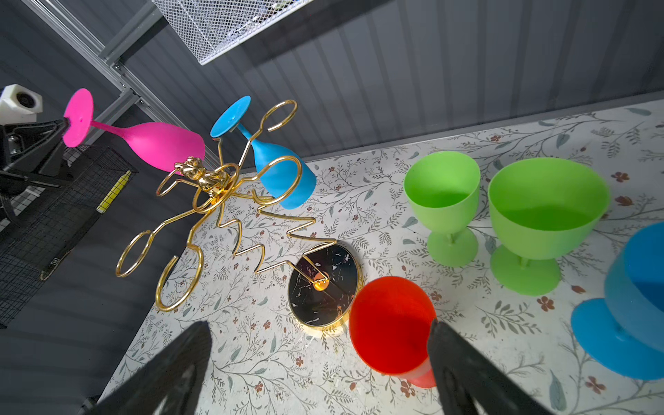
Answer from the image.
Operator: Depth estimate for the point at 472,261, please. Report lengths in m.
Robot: 0.365 m
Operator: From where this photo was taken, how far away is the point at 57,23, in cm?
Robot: 59.5 cm
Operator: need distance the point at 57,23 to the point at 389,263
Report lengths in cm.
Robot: 97.9 cm
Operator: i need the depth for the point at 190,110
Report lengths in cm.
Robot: 76.1 cm
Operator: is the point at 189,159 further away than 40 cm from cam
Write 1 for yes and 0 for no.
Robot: 0
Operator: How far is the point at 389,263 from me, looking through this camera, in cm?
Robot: 42.8 cm
